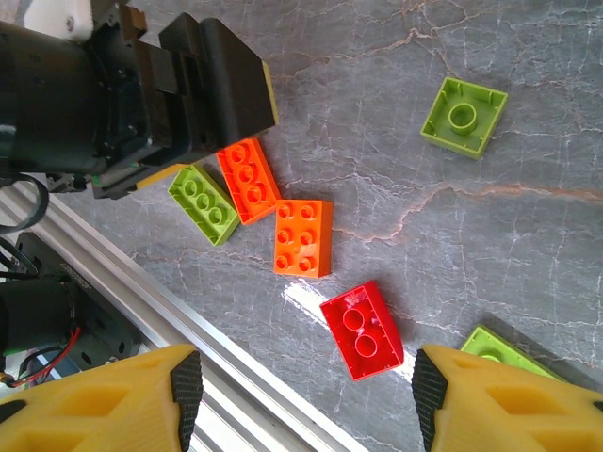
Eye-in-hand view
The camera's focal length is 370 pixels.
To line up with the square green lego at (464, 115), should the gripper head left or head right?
right

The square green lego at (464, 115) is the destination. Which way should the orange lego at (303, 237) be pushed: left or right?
right

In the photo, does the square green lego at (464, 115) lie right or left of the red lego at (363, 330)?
right

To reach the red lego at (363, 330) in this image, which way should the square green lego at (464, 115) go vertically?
down

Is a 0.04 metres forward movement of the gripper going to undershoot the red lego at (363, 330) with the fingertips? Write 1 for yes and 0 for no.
1

